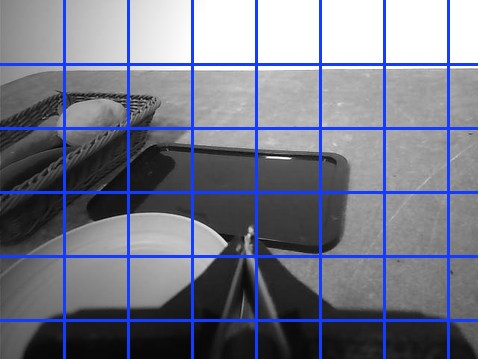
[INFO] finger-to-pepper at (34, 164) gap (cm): 35.3
